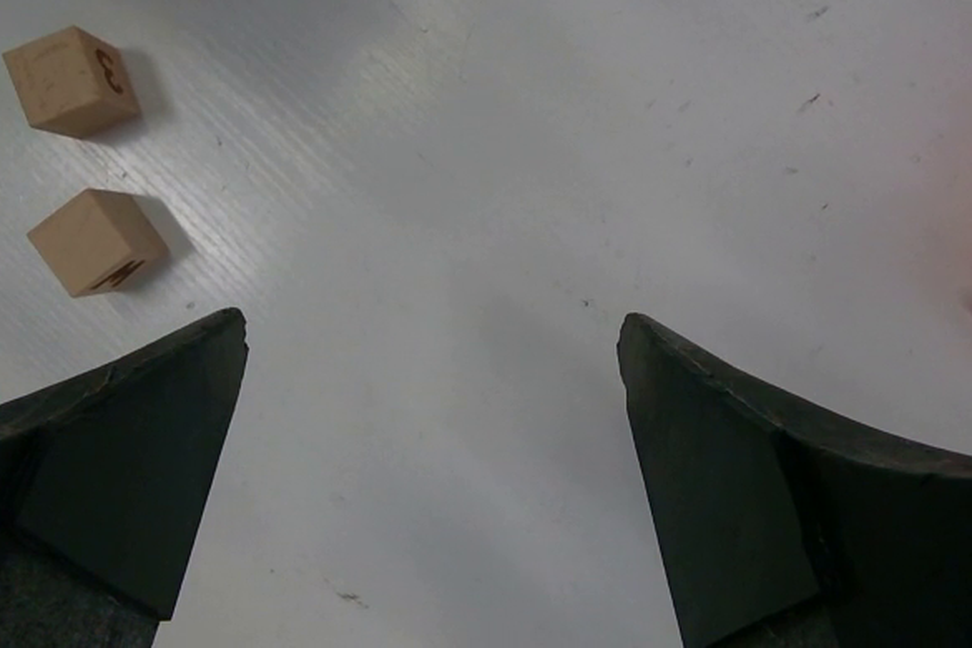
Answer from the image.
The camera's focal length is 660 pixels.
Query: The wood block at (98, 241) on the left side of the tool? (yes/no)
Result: Yes.
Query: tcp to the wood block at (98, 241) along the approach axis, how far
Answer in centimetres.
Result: Approx. 7.1 centimetres.
